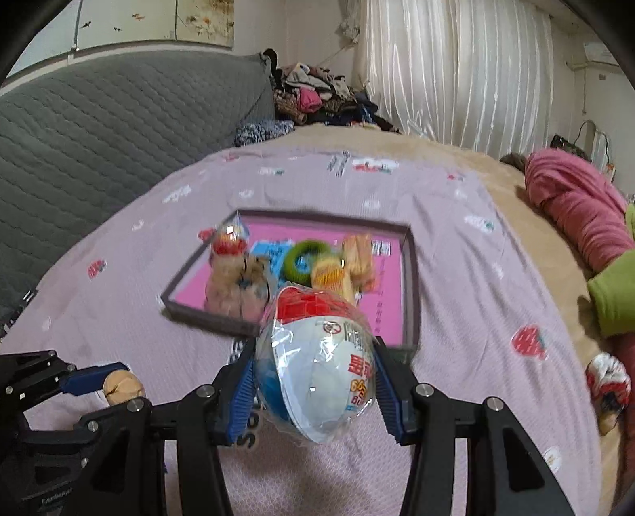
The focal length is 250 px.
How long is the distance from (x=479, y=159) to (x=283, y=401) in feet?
4.661

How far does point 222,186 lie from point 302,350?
597 mm

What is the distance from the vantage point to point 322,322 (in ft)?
0.291

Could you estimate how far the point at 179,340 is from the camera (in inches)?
9.74

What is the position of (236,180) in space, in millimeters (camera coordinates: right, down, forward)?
(-209, -206, 604)

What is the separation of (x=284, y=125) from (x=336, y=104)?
0.579m

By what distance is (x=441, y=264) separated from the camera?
1.128 feet

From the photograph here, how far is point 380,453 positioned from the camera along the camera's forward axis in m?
0.150

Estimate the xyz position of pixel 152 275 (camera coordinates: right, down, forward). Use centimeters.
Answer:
(-26.2, 2.3, 33.2)

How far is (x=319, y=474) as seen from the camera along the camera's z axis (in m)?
0.137

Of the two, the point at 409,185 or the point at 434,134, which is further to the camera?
the point at 434,134

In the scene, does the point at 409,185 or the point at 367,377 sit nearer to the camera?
the point at 367,377

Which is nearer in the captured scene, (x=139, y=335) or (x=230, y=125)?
(x=139, y=335)

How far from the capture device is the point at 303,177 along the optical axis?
599 millimetres

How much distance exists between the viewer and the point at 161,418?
2.26 inches

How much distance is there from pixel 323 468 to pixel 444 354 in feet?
0.547

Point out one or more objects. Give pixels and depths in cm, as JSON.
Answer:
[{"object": "plastic-wrapped egg toy", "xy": [316, 364], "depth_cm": 7.7}]

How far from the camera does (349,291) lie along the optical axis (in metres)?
0.260
